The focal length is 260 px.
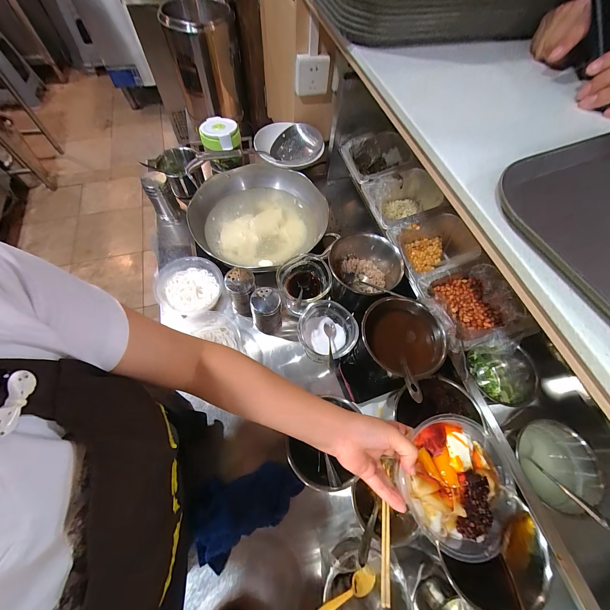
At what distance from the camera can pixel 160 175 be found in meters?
0.667

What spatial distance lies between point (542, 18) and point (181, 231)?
871 mm

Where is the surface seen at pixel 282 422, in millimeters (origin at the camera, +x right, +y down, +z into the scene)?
(-27, 141, 313)

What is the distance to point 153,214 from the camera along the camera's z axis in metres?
1.760

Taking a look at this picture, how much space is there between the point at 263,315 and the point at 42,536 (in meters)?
0.394

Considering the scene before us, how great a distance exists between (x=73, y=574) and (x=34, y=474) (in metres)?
0.071

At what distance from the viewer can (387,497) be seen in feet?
1.001

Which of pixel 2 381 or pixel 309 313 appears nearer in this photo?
pixel 2 381

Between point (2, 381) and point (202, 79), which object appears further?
point (202, 79)

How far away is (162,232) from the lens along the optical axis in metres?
0.757

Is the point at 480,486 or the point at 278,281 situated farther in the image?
the point at 278,281

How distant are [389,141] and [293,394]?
79.6cm

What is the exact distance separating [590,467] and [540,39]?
0.710 m

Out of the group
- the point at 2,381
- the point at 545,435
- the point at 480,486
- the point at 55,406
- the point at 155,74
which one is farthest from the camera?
the point at 155,74

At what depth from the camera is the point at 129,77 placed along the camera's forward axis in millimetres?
1869

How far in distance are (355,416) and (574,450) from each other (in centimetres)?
42.9

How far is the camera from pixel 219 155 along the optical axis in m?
0.737

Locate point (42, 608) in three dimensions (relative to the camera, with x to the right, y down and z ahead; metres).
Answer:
(-0.147, 0.171, 0.147)

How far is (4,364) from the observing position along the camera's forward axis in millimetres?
156

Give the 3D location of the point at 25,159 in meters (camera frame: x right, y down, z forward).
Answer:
(-1.790, -0.930, 1.675)

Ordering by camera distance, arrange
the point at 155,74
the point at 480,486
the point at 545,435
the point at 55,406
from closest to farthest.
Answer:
1. the point at 55,406
2. the point at 480,486
3. the point at 545,435
4. the point at 155,74

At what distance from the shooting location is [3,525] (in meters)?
0.147

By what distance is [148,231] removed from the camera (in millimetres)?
1828
